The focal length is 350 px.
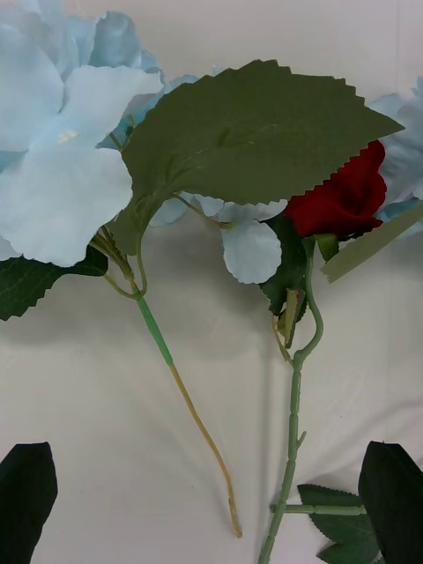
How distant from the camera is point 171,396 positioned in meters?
0.22

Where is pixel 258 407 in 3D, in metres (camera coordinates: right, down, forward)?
(0.034, 0.088, 0.242)

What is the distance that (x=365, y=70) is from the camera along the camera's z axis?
9.63 inches

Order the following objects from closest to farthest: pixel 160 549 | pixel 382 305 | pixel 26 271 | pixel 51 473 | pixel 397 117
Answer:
pixel 51 473 < pixel 26 271 < pixel 397 117 < pixel 160 549 < pixel 382 305

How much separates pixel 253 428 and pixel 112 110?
218mm

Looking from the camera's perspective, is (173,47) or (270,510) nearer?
(173,47)

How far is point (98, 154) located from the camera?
0.304 ft

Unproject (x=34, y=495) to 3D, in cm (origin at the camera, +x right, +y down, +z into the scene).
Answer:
(-4.7, 5.8, 9.2)

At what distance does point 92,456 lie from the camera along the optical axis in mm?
210

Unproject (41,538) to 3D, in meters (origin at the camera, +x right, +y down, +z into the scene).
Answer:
(-0.101, 0.154, 0.205)

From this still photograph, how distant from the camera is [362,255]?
0.548 ft

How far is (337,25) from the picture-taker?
0.23 metres

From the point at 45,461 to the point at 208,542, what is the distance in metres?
0.20

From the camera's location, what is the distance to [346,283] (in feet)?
0.84

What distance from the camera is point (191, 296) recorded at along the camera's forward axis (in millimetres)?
220

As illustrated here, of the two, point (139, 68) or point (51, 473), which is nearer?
point (51, 473)

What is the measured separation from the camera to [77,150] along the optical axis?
0.308 ft

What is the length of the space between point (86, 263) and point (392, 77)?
0.26 meters

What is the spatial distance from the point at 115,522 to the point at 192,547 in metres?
0.06

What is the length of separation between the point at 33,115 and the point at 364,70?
24.3cm

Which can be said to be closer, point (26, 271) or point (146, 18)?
point (26, 271)

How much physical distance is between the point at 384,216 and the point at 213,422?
16.6cm

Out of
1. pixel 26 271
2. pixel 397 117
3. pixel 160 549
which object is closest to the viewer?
pixel 26 271
